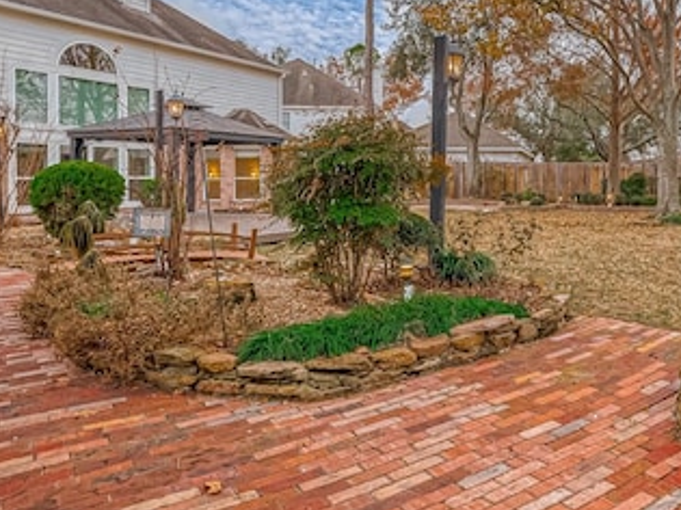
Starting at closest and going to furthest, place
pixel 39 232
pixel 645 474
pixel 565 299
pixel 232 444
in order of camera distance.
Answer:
1. pixel 645 474
2. pixel 232 444
3. pixel 565 299
4. pixel 39 232

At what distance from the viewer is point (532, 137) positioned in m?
24.8

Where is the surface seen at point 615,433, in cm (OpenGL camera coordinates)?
(144, -93, -281)

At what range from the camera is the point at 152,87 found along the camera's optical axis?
1590 centimetres

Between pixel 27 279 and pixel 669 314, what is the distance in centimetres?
718

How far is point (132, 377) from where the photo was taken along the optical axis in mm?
4044

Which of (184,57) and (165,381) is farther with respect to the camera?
(184,57)

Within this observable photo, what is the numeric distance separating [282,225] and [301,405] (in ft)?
27.2

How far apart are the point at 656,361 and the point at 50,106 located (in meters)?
14.4

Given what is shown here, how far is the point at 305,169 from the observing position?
4.57m

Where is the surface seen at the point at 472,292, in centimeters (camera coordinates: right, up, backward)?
(121, -33, -499)

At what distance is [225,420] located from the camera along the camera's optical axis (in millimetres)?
3441

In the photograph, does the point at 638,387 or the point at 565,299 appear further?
the point at 565,299

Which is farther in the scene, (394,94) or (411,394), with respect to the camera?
(394,94)

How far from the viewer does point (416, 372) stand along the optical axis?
3.85 metres

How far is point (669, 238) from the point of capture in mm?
8969

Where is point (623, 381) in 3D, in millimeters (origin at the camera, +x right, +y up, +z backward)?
(1813, -815, -3399)

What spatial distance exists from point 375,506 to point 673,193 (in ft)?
38.8

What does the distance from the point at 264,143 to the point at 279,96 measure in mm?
8141

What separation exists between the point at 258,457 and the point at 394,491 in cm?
73

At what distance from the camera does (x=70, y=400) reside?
3878 mm

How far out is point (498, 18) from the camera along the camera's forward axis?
46.5ft

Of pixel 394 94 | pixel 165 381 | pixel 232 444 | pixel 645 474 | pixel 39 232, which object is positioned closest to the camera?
pixel 645 474
